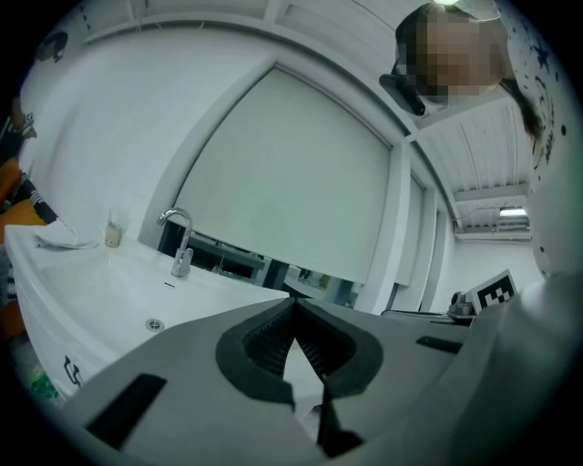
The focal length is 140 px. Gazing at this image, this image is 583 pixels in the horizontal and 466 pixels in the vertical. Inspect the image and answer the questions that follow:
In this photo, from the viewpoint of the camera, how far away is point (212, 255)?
119.7cm

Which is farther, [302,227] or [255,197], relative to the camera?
[302,227]

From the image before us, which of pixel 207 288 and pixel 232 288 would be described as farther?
pixel 232 288

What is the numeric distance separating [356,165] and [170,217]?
1.42 m

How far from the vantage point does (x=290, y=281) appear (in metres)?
1.67

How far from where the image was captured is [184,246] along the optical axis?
17.54 inches

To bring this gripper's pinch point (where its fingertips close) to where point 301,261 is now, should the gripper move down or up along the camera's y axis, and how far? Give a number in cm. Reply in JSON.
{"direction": "down", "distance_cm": 14.1}

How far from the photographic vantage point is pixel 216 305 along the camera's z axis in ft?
1.37

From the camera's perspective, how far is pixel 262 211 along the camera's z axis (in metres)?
0.80

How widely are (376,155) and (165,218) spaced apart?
1708 millimetres

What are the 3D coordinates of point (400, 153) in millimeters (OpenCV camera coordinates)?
(1198, -887, 1181)

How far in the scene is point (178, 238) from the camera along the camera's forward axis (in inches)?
32.22

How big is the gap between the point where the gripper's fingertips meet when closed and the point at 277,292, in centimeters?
59.1

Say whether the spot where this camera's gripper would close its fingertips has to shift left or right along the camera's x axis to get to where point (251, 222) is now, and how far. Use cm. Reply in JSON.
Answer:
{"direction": "left", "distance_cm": 24.8}

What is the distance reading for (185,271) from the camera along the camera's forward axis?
1.372 ft

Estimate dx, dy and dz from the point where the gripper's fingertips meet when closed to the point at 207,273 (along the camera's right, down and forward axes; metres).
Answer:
(-0.383, 0.127, 0.420)

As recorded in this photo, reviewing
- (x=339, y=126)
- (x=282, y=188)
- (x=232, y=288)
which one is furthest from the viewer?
(x=339, y=126)

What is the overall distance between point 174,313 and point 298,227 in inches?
29.73

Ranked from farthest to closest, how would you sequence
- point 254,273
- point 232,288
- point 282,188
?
point 254,273 → point 282,188 → point 232,288

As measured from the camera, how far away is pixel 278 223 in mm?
835

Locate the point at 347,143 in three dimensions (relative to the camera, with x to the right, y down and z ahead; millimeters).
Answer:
(479, -789, 1045)

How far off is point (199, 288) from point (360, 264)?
1.14 meters

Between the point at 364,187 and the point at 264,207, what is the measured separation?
2.934ft

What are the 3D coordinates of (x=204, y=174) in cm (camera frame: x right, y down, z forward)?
(-50.9, -33.5, 67.6)

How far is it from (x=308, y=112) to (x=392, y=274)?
155.8 centimetres

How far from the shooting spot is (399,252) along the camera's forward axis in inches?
42.45
